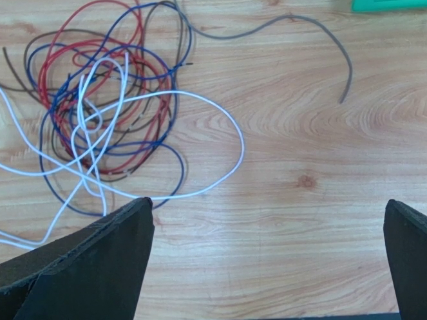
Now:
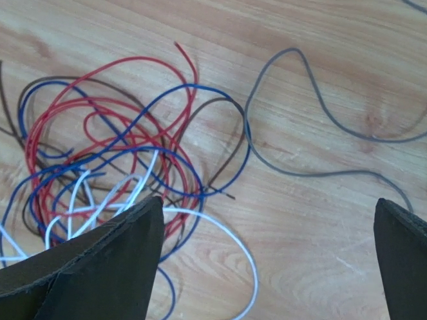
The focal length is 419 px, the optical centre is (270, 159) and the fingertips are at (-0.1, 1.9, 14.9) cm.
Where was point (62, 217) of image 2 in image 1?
[78, 128]
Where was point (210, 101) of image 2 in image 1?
[151, 12]
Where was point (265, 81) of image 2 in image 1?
out of view
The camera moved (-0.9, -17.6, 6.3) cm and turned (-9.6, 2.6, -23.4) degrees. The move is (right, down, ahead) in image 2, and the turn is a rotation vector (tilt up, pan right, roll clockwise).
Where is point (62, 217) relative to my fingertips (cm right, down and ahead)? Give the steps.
In image 1: (78, 128)
Lens distortion: small
With the camera's turn undone = (78, 128) rotated by (9.6, -2.6, 23.4) degrees = (91, -27)
Shift in y = -27 - 217 = -244 px
Pixels from centre = -27 - 159 = -186 px
Depth = (focal length * move down - pixels from centre * move ahead) / shift = (419 * (-17.6) - (-186) * 6.3) / (-244) = (-7374.4 - (-1171.8)) / (-244) = -6202.6 / (-244) = 25.4 cm
Right of the camera = (x - centre x) * depth / focal length = (62 - 270) * 25.4 / 419 = -12.6 cm
Down from the camera = (y - centre y) * depth / focal length = (217 - 159) * 25.4 / 419 = 3.5 cm
From the fingertips = (right, down, depth) - fingertips = (-12.6, 3.5, 25.4) - (-0.1, 1.9, 14.9) = (-12.5, 1.6, 10.5) cm
Is that point where the fingertips would close? no
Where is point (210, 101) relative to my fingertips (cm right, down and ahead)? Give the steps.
In image 1: (151, 12)
Lens distortion: small
With the camera's turn undone = (151, 12) rotated by (9.6, -2.6, 23.4) degrees = (210, -117)
Shift in y = -117 - 101 = -218 px
Pixels from centre = -117 - 159 = -276 px
Depth = (focal length * move down - pixels from centre * move ahead) / shift = (419 * (-17.6) - (-276) * 6.3) / (-218) = (-7374.4 - (-1738.8)) / (-218) = -5635.6 / (-218) = 25.9 cm
Right of the camera = (x - centre x) * depth / focal length = (210 - 270) * 25.9 / 419 = -3.7 cm
Down from the camera = (y - centre y) * depth / focal length = (101 - 159) * 25.9 / 419 = -3.6 cm
From the fingertips = (right, down, depth) - fingertips = (-3.7, -3.6, 25.9) - (-0.1, 1.9, 14.9) = (-3.6, -5.5, 11.0) cm
Is that point where the fingertips would close? no
